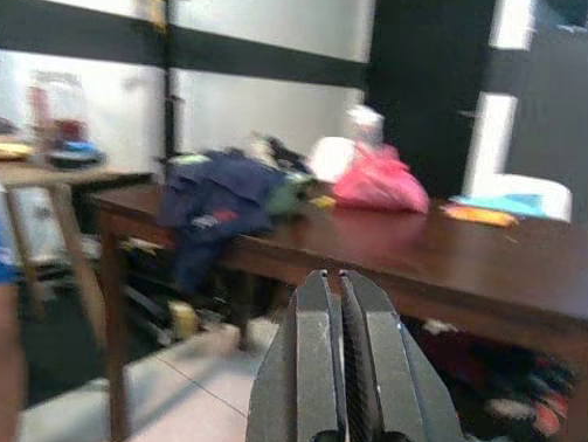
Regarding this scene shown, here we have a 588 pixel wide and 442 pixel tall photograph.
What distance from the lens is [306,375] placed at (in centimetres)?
7.6

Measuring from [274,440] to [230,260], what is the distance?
877mm

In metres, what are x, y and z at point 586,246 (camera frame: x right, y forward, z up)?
(0.615, 0.993, -0.053)

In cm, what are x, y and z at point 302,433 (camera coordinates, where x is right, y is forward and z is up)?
(0.1, 7.0, -3.1)

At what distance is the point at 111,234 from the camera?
1058 mm

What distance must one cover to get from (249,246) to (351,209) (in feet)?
1.150

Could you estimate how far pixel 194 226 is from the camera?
0.909m

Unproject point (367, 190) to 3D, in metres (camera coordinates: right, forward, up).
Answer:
(0.181, 1.163, 0.078)

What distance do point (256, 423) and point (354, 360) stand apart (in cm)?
2.0

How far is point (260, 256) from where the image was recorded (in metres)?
0.915

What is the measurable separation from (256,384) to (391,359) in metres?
0.027

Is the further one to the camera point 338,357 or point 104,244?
point 104,244

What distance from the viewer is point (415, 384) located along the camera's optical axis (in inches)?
3.01

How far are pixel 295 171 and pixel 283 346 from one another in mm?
1118

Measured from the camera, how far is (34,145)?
1.286m

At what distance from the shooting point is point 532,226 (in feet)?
3.612

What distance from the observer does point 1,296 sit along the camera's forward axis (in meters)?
0.942

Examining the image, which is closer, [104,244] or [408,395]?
[408,395]

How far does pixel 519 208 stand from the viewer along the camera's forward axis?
1319mm
